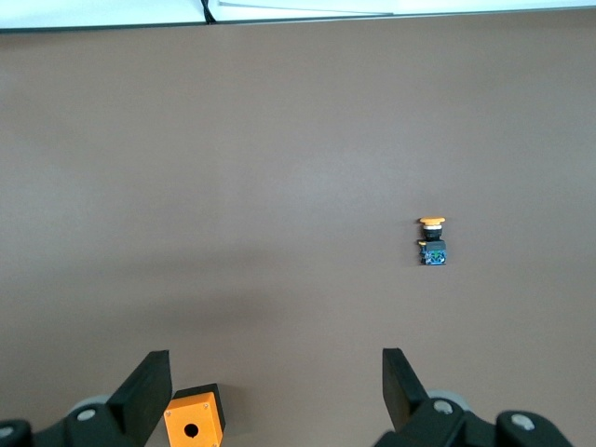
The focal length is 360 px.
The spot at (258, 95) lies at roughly 23.3 inches from the camera.
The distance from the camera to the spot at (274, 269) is 23.9 inches.
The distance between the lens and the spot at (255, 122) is 23.4 inches.
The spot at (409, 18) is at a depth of 23.3 inches.
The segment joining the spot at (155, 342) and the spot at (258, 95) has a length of 17.6 inches.
